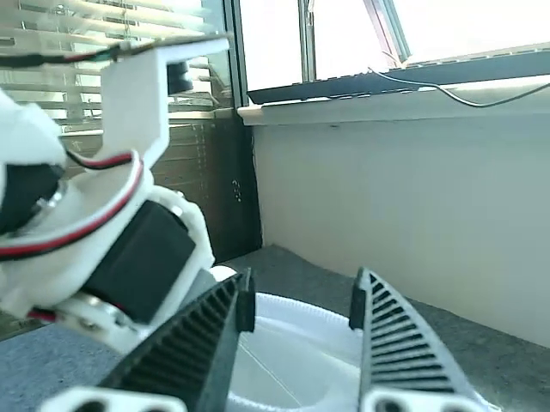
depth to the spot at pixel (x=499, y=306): 43.8 cm
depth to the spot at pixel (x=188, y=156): 68.0 cm
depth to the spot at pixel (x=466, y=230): 44.7 cm
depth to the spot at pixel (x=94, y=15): 56.7 cm
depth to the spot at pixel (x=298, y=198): 66.6 cm
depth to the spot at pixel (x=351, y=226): 58.4 cm
